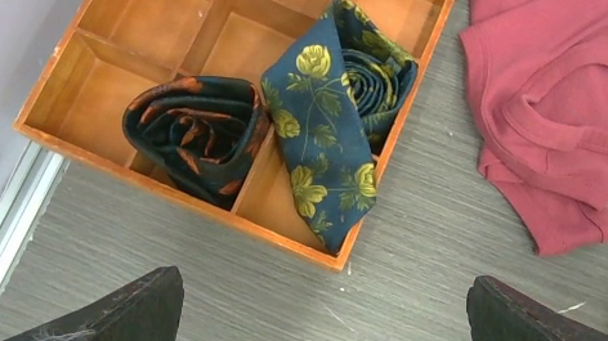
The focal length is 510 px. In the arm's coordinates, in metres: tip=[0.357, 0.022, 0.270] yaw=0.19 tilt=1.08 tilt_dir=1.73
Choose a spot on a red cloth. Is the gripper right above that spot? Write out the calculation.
Red cloth: pixel (576, 40)
Going straight down, the gripper lands at: (305, 307)
Offset right in the picture: about 0.220 m
Offset up in the picture: about 0.220 m
Picture right, in the arm's axes = (cos(yaw), sin(yaw)) = (cos(0.19), sin(0.19)) = (0.982, 0.189)
Picture up, in the arm's axes = (-sin(yaw), cos(yaw)) = (-0.189, 0.982)
Move = offset right * picture right + offset up * picture up = 0.220 * (0.982, 0.189) + 0.220 * (-0.189, 0.982) = (0.174, 0.258) m
New position = tip + move = (0.357, 0.022) + (0.174, 0.258) = (0.531, 0.280) m
Distance to move = sqrt(0.174^2 + 0.258^2) = 0.311 m
Lined up (within 0.02 m)? 0.311 >= 0.02, so no
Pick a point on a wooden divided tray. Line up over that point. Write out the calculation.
Wooden divided tray: pixel (157, 18)
Going straight down, the gripper lands at: (305, 307)
Offset right in the picture: about -0.131 m
Offset up in the picture: about 0.240 m
Picture right, in the arm's axes = (cos(yaw), sin(yaw)) = (cos(0.19), sin(0.19)) = (0.982, 0.189)
Picture up, in the arm's axes = (-sin(yaw), cos(yaw)) = (-0.189, 0.982)
Move = offset right * picture right + offset up * picture up = -0.131 * (0.982, 0.189) + 0.240 * (-0.189, 0.982) = (-0.174, 0.211) m
New position = tip + move = (0.357, 0.022) + (-0.174, 0.211) = (0.183, 0.233) m
Distance to move = sqrt((-0.174)^2 + 0.211^2) = 0.273 m
Lined up to begin with (within 0.02 m)? 0.273 >= 0.02, so no
